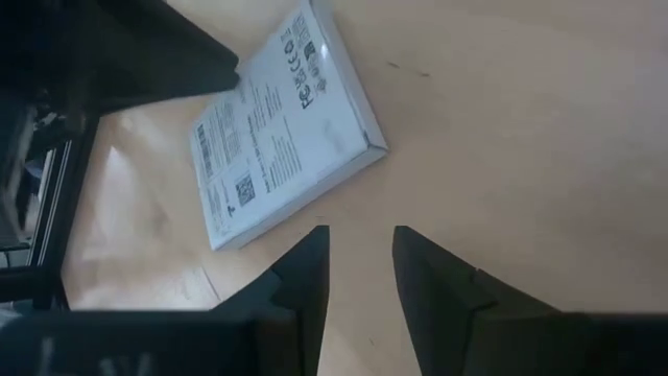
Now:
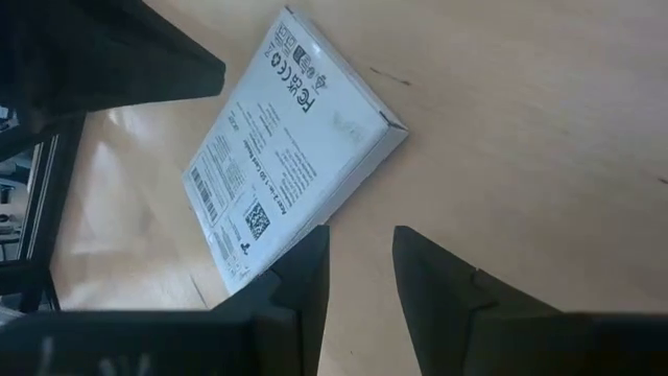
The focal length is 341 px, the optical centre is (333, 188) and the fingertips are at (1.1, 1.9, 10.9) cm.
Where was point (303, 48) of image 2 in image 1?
[314, 45]
